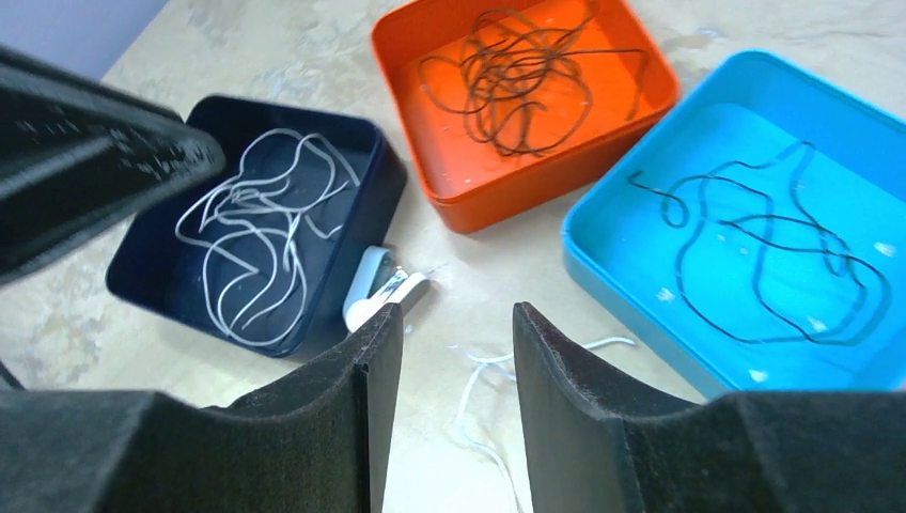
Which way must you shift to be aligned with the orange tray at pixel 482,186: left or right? Right for the orange tray at pixel 482,186.
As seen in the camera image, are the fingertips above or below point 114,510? In the camera image, the fingertips are above point 114,510.
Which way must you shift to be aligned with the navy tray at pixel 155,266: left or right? Left for the navy tray at pixel 155,266.
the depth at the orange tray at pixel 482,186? It's roughly 12.1 in from the lens.
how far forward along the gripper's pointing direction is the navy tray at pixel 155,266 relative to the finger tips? 6.2 in.
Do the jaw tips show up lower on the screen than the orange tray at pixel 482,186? Yes.
